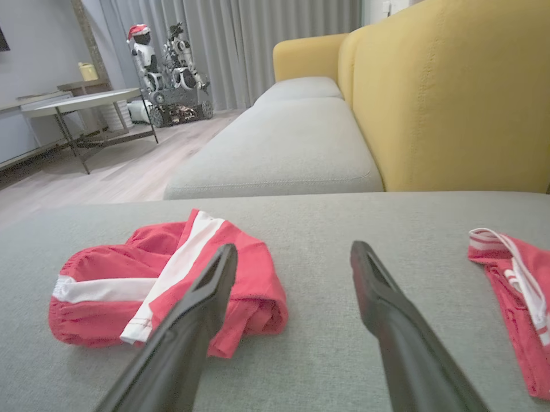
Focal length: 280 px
**Question:** How far away from the viewer does the surface at (145, 259) sit? Round it.
**Answer:** 12in

**Question:** How far away from the viewer does the surface at (75, 348) sit? Round it.
**Answer:** 10in

**Question:** How far away from the viewer does the surface at (340, 14) sit? Round it.
**Answer:** 127in

**Question:** How far away from the viewer does the surface at (78, 285) sit? Round it.
**Answer:** 9in

**Question:** How far away from the viewer does the surface at (321, 384) sit? Round it.
**Answer:** 8in

**Question:** How far away from the viewer does the surface at (507, 146) sit? Round it.
**Answer:** 20in

**Question:** How far from the camera would you say the surface at (446, 308) is? Round it.
**Answer:** 10in

**Question:** The surface at (145, 259) from the surface at (507, 146), distance? Round it.
**Answer:** 24in

